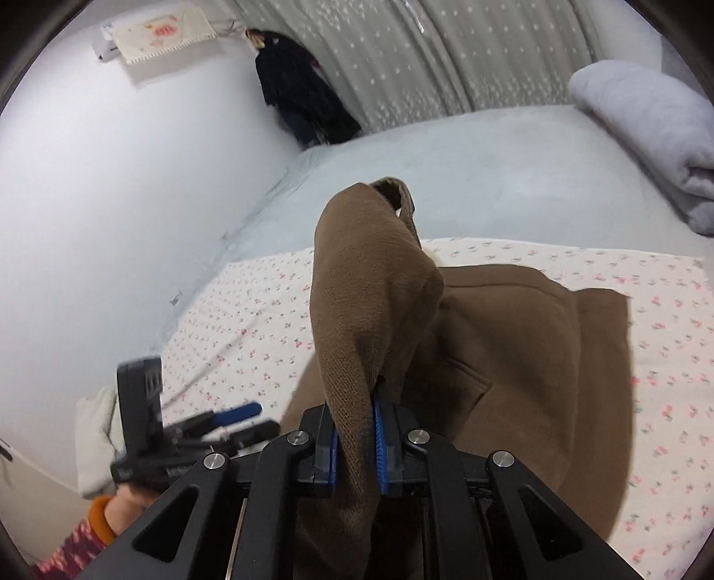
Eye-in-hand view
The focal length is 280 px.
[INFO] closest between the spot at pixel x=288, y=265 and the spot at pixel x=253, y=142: The spot at pixel x=288, y=265
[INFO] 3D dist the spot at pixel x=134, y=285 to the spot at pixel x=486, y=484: 1611 millimeters
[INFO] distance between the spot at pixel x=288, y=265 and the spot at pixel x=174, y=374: 389 millimeters
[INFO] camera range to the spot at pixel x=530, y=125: 548 millimeters
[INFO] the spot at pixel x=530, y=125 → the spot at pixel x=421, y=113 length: 1373 millimeters
